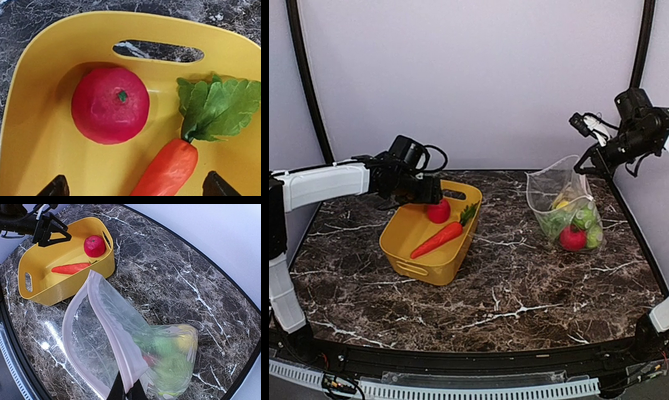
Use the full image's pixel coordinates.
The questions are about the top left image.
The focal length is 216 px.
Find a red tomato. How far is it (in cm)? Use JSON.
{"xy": [110, 105], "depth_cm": 17.0}
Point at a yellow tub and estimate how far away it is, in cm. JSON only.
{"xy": [31, 127], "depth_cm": 15.0}
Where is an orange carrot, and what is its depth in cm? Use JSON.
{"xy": [159, 183], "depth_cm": 18.4}
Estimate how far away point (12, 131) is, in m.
0.12
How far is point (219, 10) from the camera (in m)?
0.31
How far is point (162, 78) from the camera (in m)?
0.23
